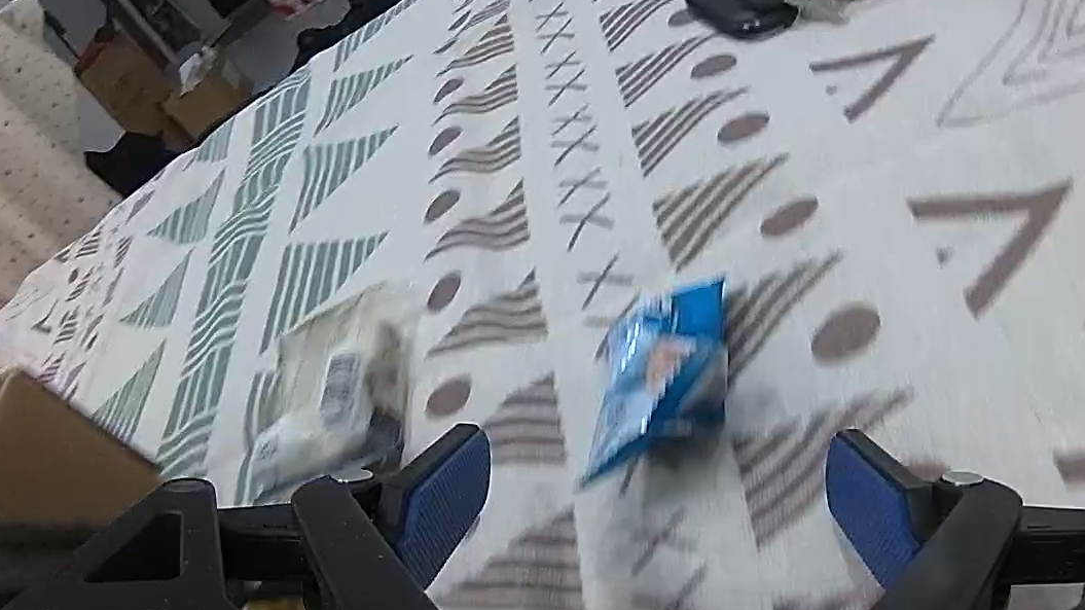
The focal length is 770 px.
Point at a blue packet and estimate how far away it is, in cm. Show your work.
Pixel: (663, 355)
Opposite edges: (608, 374), (724, 393)
Size in the image = sqrt((724 - 608)^2 + (393 - 374)^2) = 118 px
True size: about 2.8 cm
Depth = focal length * true size / size in the image = 770 * 2.8 / 118 = 18.3 cm
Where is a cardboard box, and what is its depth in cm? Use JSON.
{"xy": [12, 461], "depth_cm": 18.7}
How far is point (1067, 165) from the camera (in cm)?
18.6
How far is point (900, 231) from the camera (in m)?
0.201
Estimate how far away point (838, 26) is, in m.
0.274
